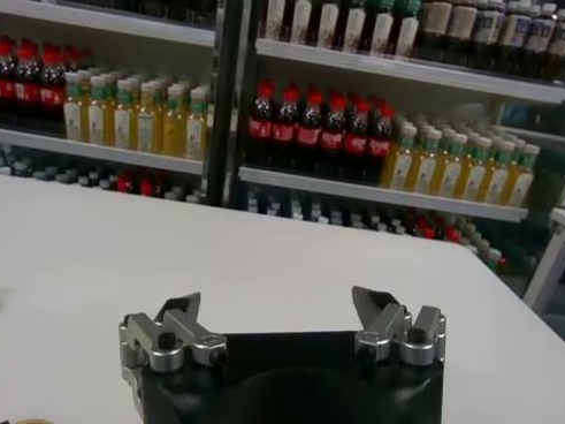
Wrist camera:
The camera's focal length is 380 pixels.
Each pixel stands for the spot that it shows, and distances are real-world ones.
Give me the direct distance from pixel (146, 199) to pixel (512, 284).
113.5 centimetres.
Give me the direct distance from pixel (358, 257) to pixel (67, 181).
107.7 centimetres.
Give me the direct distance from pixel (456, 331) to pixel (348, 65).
80.2 centimetres.
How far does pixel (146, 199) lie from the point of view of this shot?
62.7 centimetres.
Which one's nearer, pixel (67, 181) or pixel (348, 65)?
Pixel (348, 65).
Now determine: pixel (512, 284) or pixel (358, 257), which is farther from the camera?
Pixel (512, 284).
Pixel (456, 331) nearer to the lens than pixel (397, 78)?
Yes.
